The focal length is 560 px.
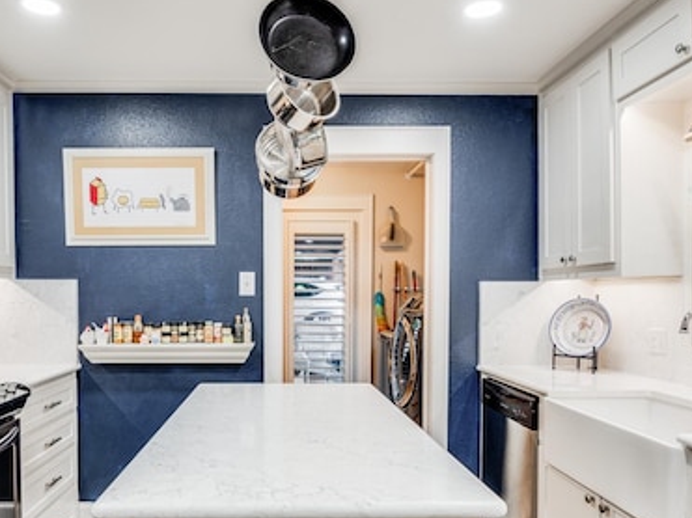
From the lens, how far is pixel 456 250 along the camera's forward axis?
321cm

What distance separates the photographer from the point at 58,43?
249 cm

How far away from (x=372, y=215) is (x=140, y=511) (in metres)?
4.20

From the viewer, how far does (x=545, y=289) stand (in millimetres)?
3249

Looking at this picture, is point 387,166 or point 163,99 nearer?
point 163,99

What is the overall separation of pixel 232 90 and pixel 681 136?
2140 mm

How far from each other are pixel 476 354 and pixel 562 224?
2.68 ft

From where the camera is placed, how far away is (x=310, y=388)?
7.35 ft

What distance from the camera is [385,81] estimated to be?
121 inches

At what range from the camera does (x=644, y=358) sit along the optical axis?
9.04 ft

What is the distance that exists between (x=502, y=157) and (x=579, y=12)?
2.99 ft

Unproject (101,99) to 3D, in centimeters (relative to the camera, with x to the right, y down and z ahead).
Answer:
(-136, -87, 302)

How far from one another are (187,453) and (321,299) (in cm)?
370

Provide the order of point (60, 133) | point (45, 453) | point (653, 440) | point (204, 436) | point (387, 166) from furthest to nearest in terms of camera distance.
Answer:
point (387, 166)
point (60, 133)
point (45, 453)
point (653, 440)
point (204, 436)

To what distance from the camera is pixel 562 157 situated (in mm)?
2999

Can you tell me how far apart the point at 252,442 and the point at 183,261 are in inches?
73.1

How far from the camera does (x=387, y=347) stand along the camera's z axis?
15.9 ft

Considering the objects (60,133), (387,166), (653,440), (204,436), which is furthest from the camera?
(387,166)

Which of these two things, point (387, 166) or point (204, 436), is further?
point (387, 166)

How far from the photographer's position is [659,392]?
2.35 m

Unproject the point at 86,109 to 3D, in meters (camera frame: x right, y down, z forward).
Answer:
(-1.44, -0.82, 3.01)

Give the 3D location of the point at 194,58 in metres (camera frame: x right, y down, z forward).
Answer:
(-0.74, -0.96, 2.71)

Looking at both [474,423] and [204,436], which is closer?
[204,436]
